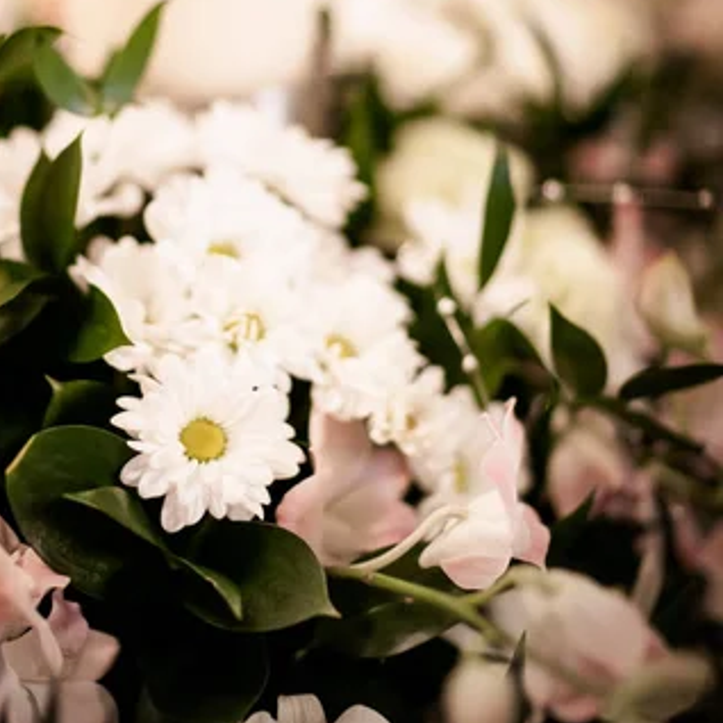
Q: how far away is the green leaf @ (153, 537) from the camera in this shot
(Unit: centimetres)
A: Roughly 46.3 centimetres.
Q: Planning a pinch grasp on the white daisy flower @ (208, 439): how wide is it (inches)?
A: I'd estimate 1.7 inches.
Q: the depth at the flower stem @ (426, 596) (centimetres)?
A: The depth is 46.7 centimetres.
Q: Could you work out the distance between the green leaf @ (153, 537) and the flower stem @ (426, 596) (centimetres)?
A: I get 6.4 centimetres.
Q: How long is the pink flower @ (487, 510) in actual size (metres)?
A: close to 0.043 metres
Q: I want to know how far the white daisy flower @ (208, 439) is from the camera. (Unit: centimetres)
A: 46.2 centimetres from the camera.
